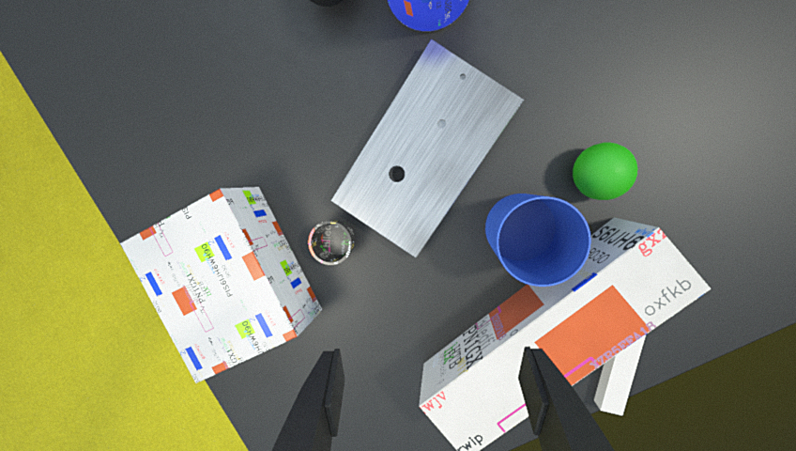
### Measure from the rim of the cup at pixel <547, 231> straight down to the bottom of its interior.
7.2 centimeters

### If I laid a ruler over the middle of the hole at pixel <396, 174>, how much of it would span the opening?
1.3 centimeters

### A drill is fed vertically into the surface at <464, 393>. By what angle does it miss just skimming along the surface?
90 deg

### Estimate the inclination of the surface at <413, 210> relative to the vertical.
90 deg

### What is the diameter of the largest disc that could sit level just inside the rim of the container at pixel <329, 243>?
3.2 centimeters

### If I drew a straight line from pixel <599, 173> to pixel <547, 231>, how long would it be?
6.3 centimeters

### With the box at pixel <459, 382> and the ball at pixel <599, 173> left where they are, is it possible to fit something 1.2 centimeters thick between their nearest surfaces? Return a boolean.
true

